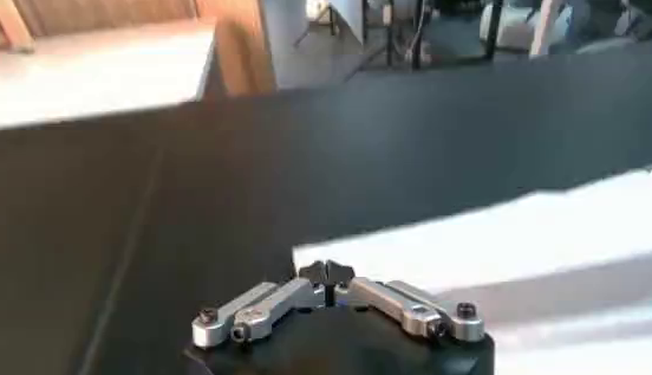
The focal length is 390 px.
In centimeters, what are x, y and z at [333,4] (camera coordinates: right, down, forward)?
(6.0, -148.3, 311.8)

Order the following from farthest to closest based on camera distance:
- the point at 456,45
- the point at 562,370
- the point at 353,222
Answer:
1. the point at 456,45
2. the point at 353,222
3. the point at 562,370

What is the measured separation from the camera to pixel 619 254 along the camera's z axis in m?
0.287

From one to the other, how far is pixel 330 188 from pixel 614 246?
0.798ft

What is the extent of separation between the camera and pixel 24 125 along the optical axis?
0.592 metres

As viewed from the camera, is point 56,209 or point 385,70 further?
point 385,70

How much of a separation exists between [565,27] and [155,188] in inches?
130.93

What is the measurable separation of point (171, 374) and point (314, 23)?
379.6 centimetres

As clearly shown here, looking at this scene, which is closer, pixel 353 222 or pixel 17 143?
pixel 353 222

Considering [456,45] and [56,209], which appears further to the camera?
[456,45]

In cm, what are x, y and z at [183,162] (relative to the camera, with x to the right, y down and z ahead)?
(-17.7, -3.1, 47.4)

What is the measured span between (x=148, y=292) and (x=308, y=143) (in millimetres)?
256

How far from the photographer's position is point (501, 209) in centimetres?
34.4

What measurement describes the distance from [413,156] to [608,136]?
22.4 centimetres

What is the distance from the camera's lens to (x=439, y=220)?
369 millimetres

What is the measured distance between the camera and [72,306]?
313 millimetres

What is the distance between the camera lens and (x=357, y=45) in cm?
325.5

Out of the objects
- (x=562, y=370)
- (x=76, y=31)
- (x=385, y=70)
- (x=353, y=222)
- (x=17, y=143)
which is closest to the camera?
(x=562, y=370)

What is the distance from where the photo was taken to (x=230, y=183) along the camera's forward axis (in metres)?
0.435

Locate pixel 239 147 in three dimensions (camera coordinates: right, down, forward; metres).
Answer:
(-0.112, -0.052, 0.495)

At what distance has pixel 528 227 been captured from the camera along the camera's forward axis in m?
0.320

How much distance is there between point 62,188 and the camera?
17.60 inches

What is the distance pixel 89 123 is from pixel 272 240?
16.01 inches
